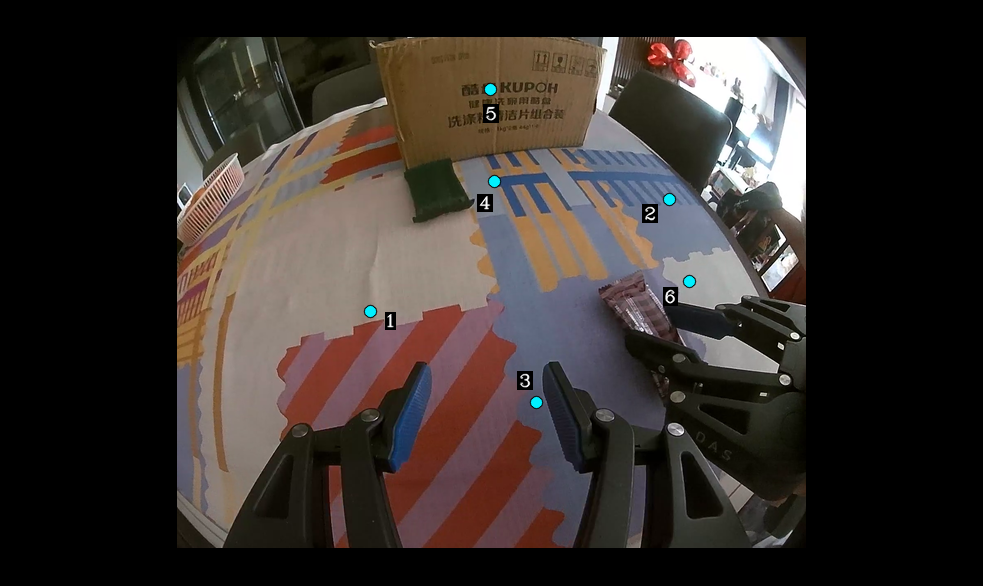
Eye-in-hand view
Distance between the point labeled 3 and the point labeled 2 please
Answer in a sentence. My estimate is 28.3 cm.
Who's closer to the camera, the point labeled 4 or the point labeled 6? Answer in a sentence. The point labeled 6 is nearer the lens.
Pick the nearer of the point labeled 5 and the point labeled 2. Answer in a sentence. That would be the point labeled 5.
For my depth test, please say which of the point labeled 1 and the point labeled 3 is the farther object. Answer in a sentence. I think the point labeled 1.
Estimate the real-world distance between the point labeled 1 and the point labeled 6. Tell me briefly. 27.0 cm or so.
